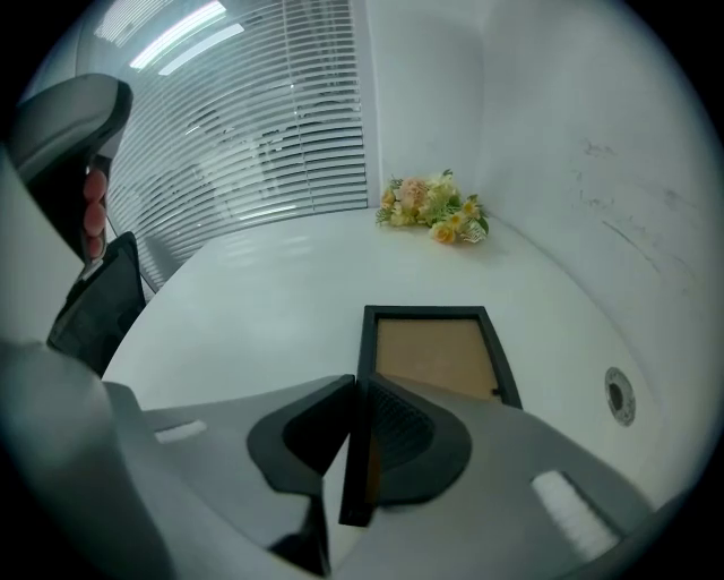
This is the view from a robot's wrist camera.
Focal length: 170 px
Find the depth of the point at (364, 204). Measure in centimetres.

Close to 43.6cm.

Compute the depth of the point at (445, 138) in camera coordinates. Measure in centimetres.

The camera is 32.7cm from the point at (445, 138).

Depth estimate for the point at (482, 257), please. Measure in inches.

I'd say 8.3in.

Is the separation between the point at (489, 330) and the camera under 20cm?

Yes.

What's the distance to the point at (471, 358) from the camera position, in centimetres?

Depth: 11.9cm.

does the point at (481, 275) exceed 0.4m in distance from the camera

No.

